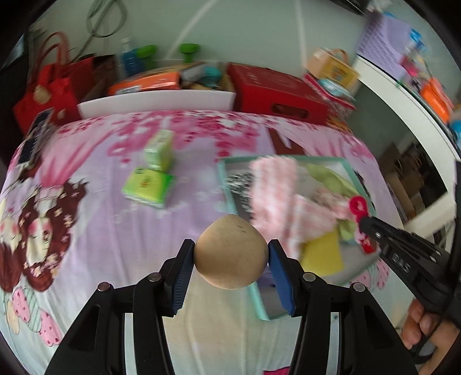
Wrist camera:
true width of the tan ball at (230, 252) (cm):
4.8
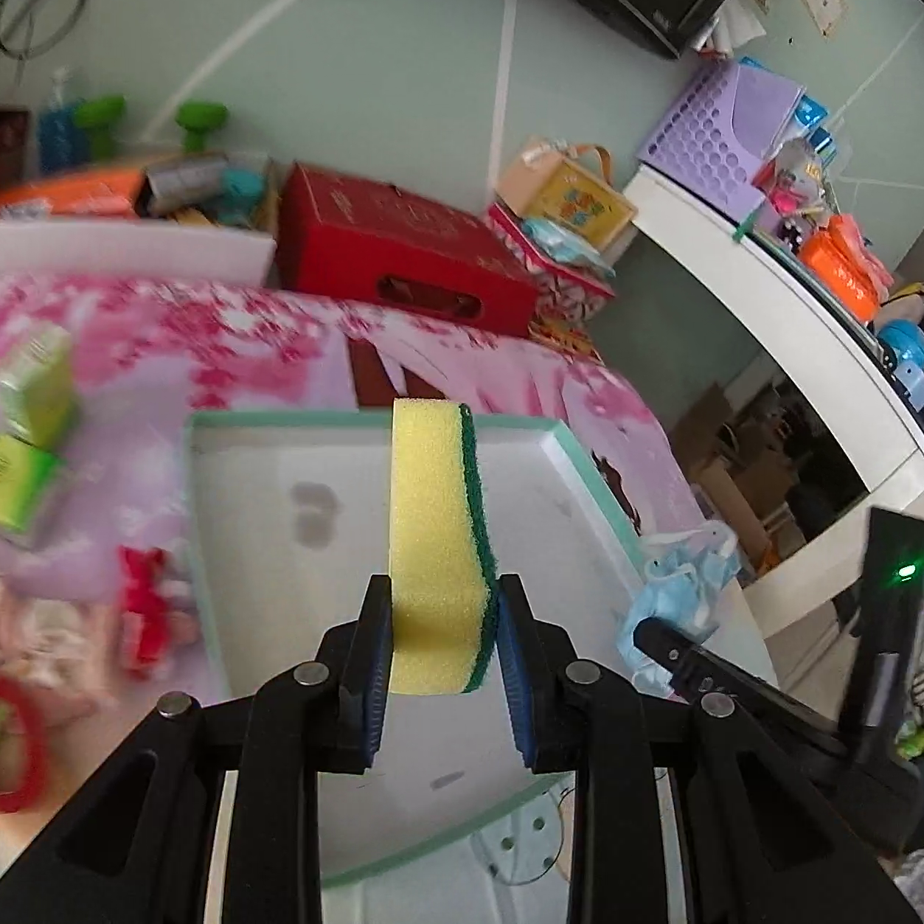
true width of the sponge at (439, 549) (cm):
2.9
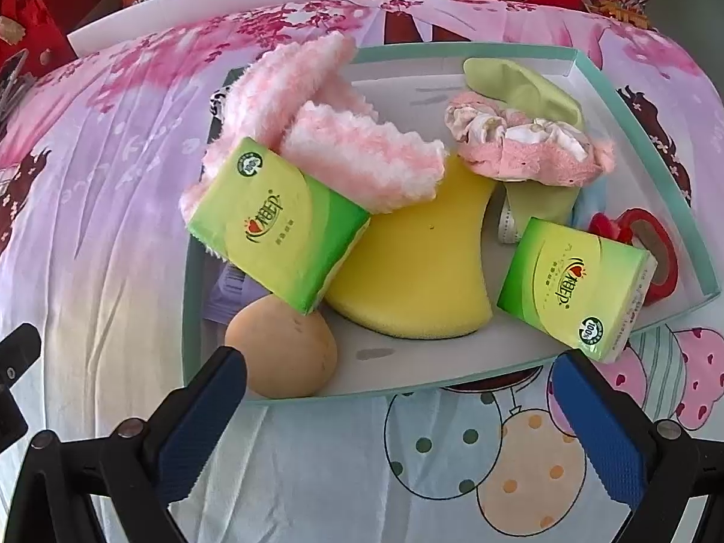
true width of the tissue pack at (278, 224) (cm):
4.5
